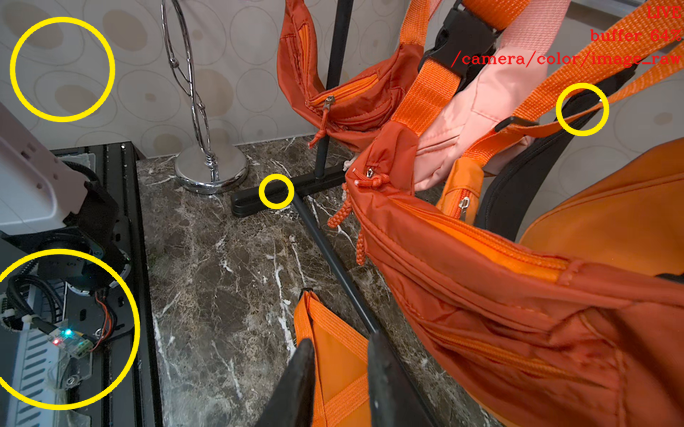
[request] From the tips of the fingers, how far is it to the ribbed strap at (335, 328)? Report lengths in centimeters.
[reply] It measures 29.1cm.
